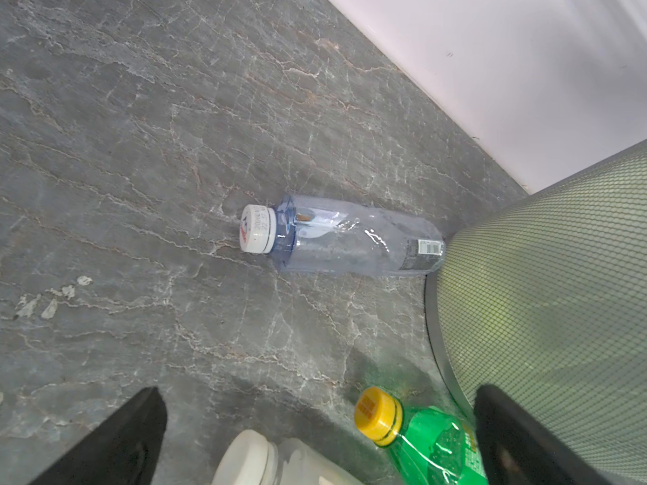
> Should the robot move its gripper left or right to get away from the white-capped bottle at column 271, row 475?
right
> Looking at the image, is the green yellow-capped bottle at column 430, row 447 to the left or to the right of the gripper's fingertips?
right
